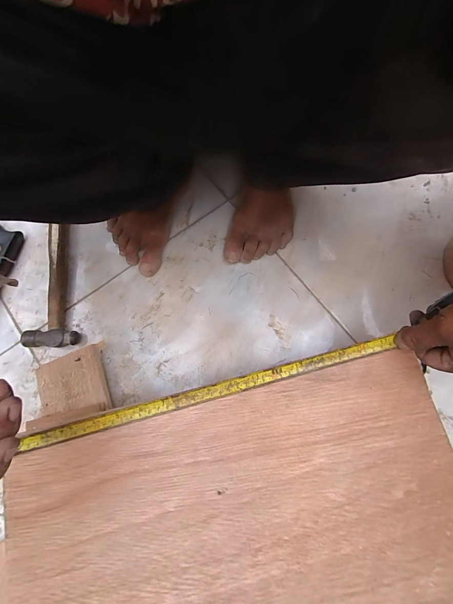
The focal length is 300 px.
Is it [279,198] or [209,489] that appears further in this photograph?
[279,198]

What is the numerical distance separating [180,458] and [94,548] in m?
0.114

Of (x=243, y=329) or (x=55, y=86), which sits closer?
(x=55, y=86)

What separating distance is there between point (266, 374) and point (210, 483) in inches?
4.93

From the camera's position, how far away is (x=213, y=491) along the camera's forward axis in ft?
0.986

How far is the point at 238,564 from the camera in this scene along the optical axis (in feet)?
0.934

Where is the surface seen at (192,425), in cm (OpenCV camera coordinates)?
(-3.6, 13.3, 31.9)

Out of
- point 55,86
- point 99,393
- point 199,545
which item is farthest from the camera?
point 99,393

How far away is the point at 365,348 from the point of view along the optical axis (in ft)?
1.105

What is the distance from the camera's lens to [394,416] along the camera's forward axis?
32.0cm

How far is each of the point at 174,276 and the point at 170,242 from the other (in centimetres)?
6.1

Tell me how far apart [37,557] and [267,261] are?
44.9 centimetres

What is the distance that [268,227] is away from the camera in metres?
0.467

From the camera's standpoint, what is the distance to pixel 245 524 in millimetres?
293

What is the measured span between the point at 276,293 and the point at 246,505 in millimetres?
289

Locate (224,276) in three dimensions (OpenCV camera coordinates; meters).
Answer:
(-0.003, -0.041, 0.481)

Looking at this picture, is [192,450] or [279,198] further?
[279,198]

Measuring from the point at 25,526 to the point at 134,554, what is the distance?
0.112m

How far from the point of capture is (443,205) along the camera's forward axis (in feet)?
1.667

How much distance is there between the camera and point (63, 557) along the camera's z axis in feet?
0.943

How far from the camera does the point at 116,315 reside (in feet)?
1.527

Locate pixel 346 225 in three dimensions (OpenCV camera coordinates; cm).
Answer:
(20.4, -13.0, 50.4)

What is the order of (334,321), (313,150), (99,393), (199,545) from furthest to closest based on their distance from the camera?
1. (334,321)
2. (99,393)
3. (313,150)
4. (199,545)
